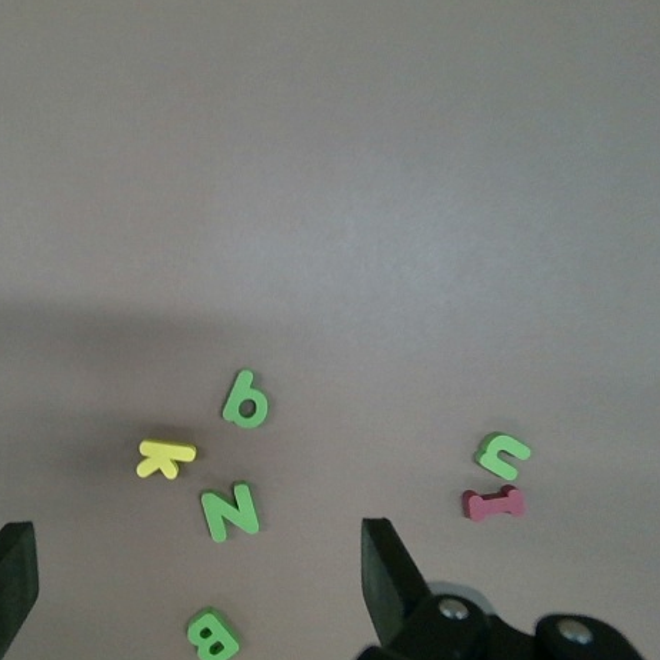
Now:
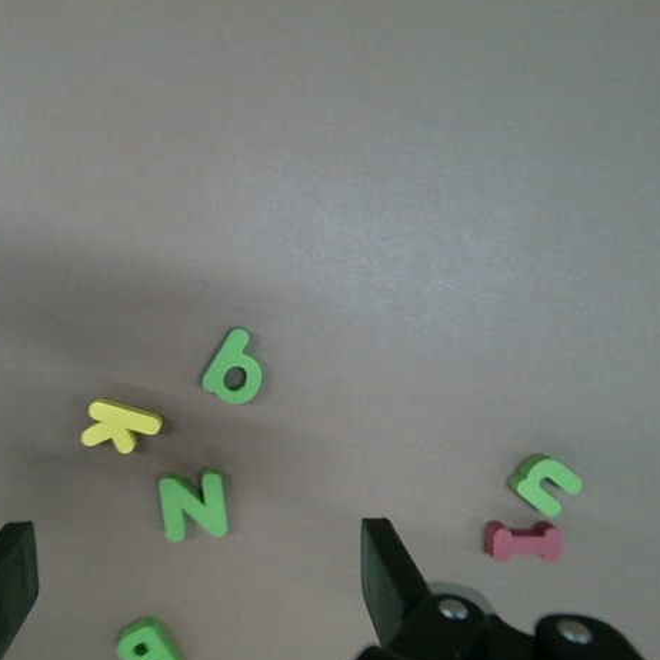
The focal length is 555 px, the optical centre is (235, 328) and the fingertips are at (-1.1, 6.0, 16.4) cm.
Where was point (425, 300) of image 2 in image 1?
[386, 325]
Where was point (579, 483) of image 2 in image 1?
[528, 450]
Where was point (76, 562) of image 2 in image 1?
[144, 568]
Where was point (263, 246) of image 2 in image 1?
[254, 301]
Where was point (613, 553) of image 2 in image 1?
[566, 502]
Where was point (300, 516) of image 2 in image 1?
[315, 509]
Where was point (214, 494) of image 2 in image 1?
[245, 501]
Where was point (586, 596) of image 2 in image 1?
[550, 540]
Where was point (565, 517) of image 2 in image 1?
[521, 479]
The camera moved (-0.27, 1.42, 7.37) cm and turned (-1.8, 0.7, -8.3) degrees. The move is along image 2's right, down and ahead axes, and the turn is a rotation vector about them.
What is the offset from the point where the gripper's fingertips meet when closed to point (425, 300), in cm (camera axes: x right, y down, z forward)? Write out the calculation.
In image 1: (386, 325)
Lens distortion: small
With the camera's turn undone = (386, 325) rotated by (1.8, -0.7, 8.3) degrees = (379, 329)
Parallax in x = 379 - 425 = -46 px
Pixels from centre = 379 - 235 = 144 px
Depth = (focal length * move right - pixels from centre * move ahead) / parallax = (555 * (-0.27) - 144 * 7.37) / (-46) = (-149.85 - 1061.28) / (-46) = -1211.13 / (-46) = 26.3 cm
Right of the camera = (x - centre x) * depth / focal length = (425 - 235) * 26.3 / 555 = 9.0 cm
Down from the camera = (y - centre y) * depth / focal length = (300 - 328) * 26.3 / 555 = -1.3 cm
From the fingertips = (right, down, depth) - fingertips = (9.0, -1.3, 26.3) - (-1.1, 6.0, 16.4) = (10.1, -7.3, 9.9) cm
Between the fingers? no
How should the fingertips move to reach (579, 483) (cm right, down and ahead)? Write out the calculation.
In image 1: (528, 450)
Lens distortion: small
With the camera's turn undone = (528, 450) rotated by (1.8, -0.7, 8.3) degrees = (498, 471)
Parallax in x = 498 - 579 = -81 px
Pixels from centre = 498 - 235 = 263 px
Depth = (focal length * move right - pixels from centre * move ahead) / parallax = (555 * (-0.27) - 263 * 7.37) / (-81) = (-149.85 - 1938.31) / (-81) = -2088.16 / (-81) = 25.8 cm
Right of the camera ~ 16.2 cm
Down from the camera ~ 7.3 cm
From the fingertips = (right, down, depth) - fingertips = (16.2, 7.3, 25.8) - (-1.1, 6.0, 16.4) = (17.3, 1.3, 9.4) cm
Between the fingers? no
